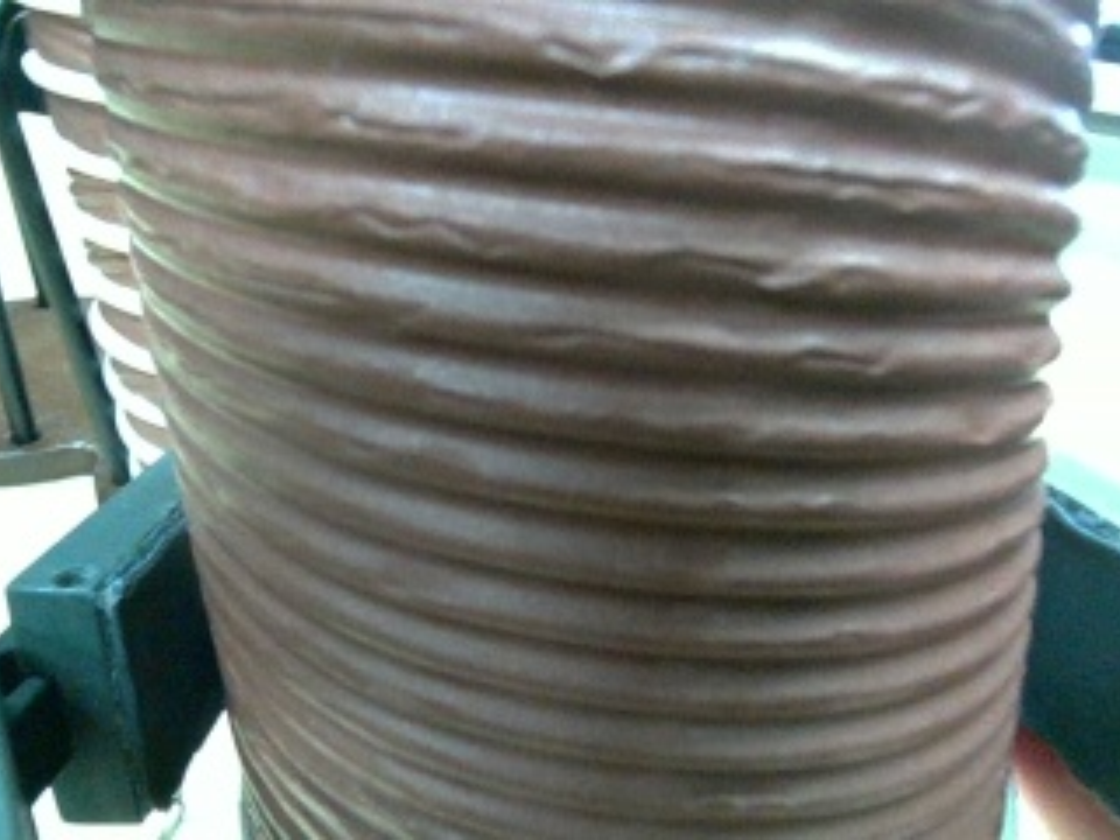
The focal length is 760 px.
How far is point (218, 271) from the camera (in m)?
0.048
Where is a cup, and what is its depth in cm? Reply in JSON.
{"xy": [603, 439], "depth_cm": 4.4}
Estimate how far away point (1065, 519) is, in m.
0.070
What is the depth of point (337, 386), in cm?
4.7
